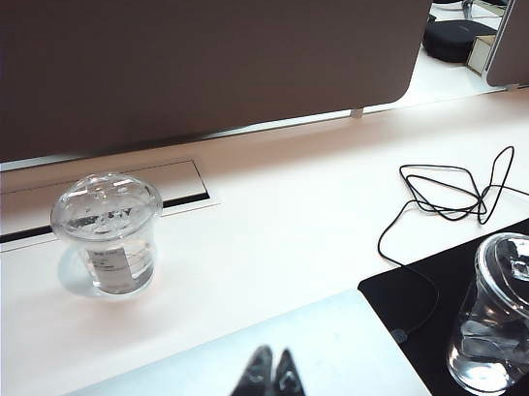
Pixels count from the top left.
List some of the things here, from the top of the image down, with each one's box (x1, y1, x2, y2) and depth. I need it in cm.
cardboard box: [467, 35, 495, 76], 103.5 cm
clear plastic cup: [51, 173, 163, 294], 41.3 cm

